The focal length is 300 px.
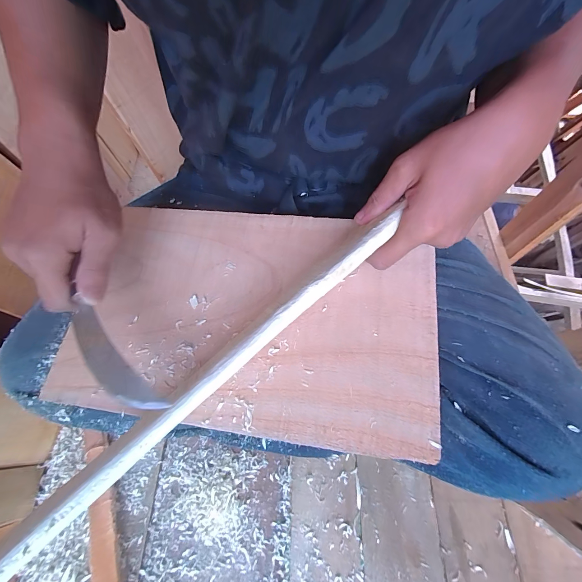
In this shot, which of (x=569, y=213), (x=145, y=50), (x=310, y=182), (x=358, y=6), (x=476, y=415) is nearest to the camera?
(x=358, y=6)

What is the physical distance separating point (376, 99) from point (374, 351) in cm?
19.2

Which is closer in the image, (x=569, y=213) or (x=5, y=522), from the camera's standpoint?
(x=5, y=522)

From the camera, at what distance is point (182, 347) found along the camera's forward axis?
257 mm

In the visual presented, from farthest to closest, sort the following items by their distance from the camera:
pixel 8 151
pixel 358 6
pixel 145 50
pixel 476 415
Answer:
pixel 145 50 > pixel 8 151 > pixel 476 415 > pixel 358 6

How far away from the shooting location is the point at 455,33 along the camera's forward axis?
175mm

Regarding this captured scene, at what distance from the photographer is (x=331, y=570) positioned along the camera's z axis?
351 mm

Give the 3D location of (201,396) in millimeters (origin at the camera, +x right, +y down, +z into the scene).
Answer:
(-63, 74, 207)

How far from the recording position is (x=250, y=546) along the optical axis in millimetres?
367

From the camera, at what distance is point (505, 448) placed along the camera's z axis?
0.683 feet

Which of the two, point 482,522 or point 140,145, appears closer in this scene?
point 482,522

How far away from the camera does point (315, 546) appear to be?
0.361 meters

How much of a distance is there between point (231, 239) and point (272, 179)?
0.269 ft

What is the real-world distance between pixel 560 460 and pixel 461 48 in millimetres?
275

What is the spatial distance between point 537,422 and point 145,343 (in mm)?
310

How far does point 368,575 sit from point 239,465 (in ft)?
0.642

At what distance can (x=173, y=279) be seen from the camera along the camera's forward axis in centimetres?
28.8

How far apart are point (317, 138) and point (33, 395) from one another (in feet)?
1.182

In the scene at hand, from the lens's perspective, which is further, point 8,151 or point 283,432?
point 8,151

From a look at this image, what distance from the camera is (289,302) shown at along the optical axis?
0.220 metres

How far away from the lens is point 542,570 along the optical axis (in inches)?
13.27

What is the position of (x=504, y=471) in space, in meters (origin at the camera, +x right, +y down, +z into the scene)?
(0.154, 0.130, 0.214)

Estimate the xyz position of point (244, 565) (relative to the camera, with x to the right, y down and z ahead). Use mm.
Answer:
(-56, 334, 359)
